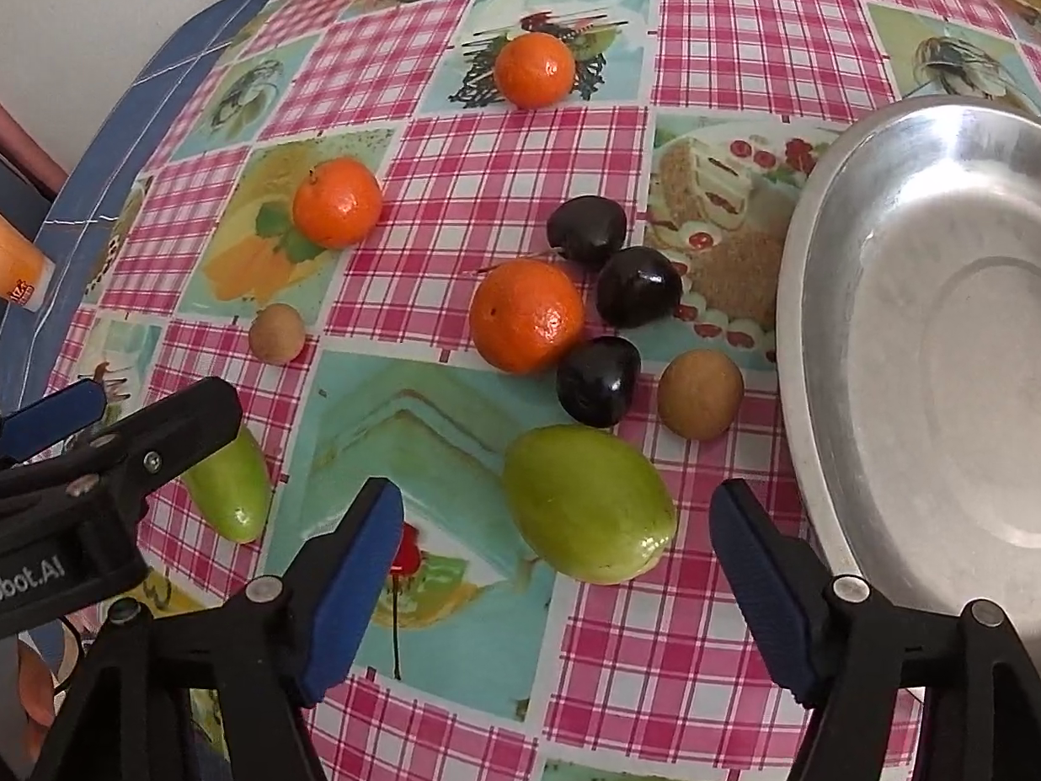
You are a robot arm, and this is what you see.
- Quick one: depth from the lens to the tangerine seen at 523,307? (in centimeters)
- 15.1 cm
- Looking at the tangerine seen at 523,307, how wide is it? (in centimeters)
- 3.5 cm
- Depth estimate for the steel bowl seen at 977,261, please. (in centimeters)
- 15.0 cm
